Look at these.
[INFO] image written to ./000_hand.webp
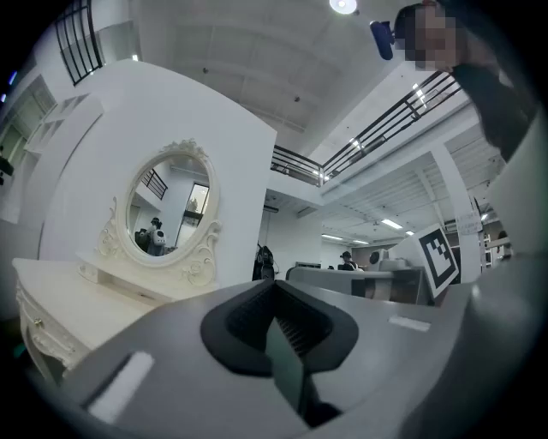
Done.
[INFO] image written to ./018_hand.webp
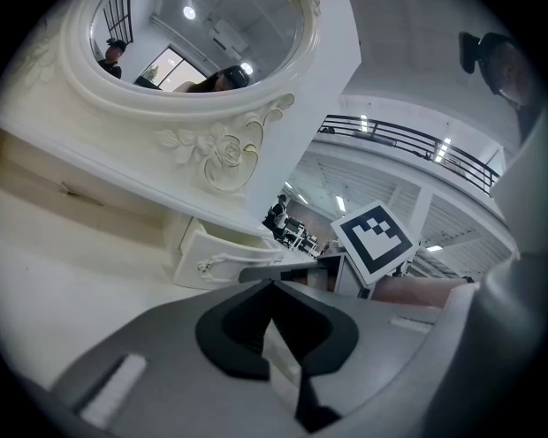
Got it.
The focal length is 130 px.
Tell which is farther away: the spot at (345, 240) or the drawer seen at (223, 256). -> The drawer seen at (223, 256)
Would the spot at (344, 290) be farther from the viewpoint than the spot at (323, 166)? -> No
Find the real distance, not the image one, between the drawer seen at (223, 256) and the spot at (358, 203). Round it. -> Approximately 4.7 meters
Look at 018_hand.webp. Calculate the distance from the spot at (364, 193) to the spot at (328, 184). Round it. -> Approximately 1.2 meters
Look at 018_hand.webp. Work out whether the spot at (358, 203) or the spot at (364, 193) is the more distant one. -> The spot at (358, 203)
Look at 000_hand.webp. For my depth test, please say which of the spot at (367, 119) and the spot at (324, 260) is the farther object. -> The spot at (324, 260)
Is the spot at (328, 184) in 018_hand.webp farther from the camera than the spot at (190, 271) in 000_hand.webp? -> Yes
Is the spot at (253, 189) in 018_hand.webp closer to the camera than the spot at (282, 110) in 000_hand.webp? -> Yes
